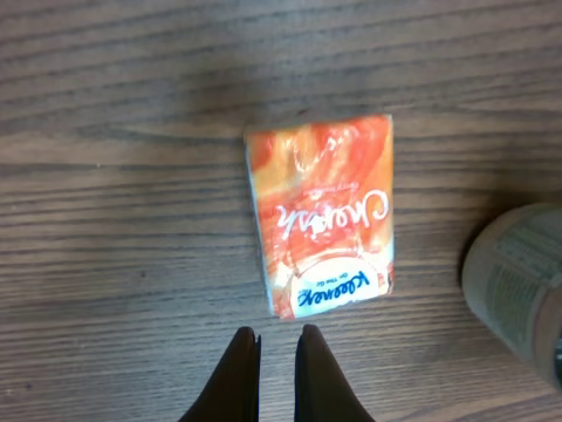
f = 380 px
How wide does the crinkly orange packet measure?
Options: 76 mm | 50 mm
50 mm
